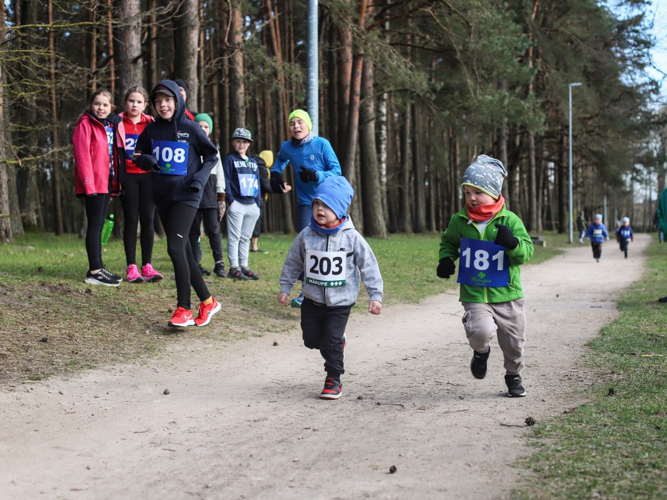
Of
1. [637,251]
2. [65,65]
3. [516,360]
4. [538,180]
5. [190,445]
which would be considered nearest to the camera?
[190,445]

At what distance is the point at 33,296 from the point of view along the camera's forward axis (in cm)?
676

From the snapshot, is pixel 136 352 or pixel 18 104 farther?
pixel 18 104

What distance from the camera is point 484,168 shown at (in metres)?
4.53

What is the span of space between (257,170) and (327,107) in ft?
75.3

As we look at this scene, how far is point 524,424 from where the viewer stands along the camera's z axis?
3791 mm

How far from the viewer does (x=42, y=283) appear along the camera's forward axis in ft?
24.0

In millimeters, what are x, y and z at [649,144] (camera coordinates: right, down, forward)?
(20703, -6936, 40950)

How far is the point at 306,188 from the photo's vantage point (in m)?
7.31

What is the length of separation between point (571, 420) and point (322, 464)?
5.23 ft

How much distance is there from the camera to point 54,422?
3.97 metres

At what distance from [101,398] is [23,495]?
1.63m

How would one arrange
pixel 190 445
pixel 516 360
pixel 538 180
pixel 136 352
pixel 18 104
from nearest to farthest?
pixel 190 445 < pixel 516 360 < pixel 136 352 < pixel 18 104 < pixel 538 180

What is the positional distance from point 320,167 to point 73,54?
20.9 m

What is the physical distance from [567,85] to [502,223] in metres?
29.9

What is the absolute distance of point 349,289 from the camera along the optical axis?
4734 mm

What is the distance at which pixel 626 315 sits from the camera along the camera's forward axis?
26.7 ft

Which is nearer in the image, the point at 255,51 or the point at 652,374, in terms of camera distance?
the point at 652,374

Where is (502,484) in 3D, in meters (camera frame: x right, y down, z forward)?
(0.78, 1.07, 2.87)

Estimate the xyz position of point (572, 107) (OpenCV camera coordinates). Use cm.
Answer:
(1275, -761, 3334)

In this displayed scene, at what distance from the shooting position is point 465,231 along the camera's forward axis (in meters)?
4.64

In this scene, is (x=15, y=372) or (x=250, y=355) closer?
(x=15, y=372)

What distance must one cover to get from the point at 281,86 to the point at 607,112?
25.4 meters
